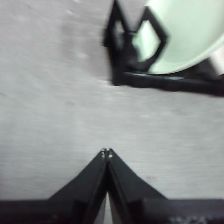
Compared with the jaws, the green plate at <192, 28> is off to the right.
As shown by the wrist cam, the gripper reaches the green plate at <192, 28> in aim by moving up.
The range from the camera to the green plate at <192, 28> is 31.1cm.
